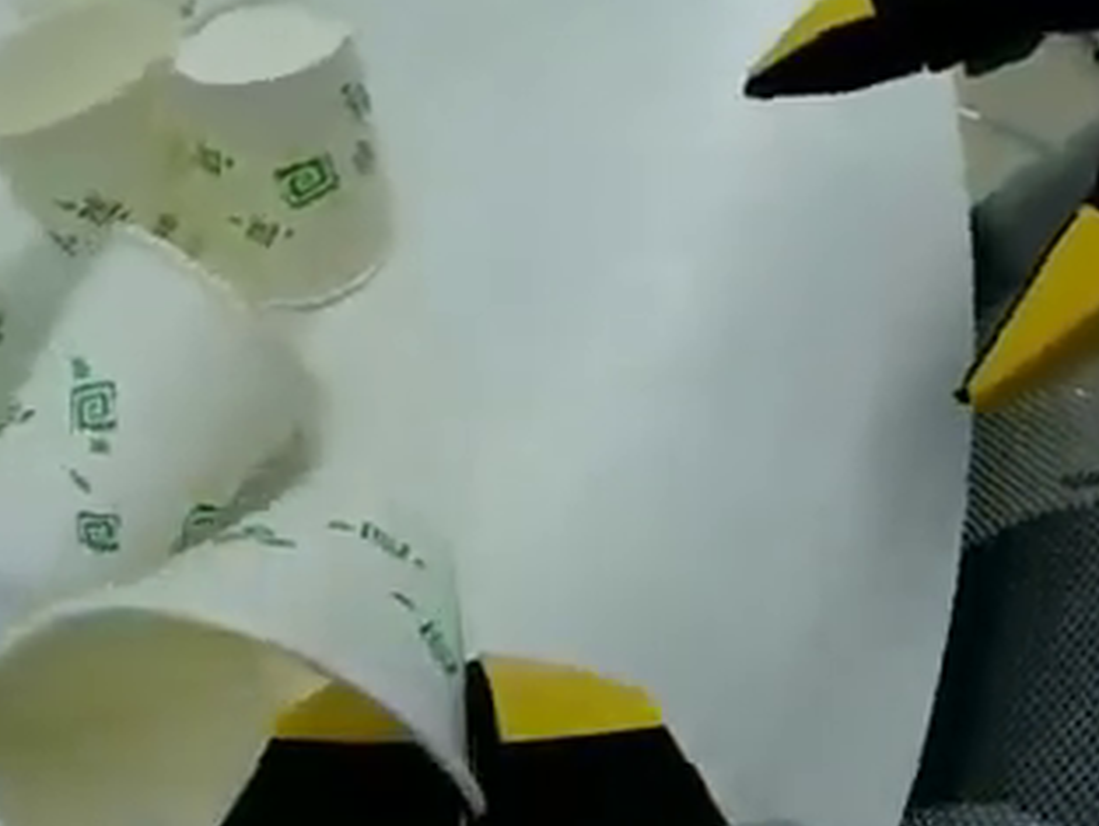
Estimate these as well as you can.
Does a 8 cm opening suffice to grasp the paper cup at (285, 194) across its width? Yes.
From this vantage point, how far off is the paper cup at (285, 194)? 21.0 cm.
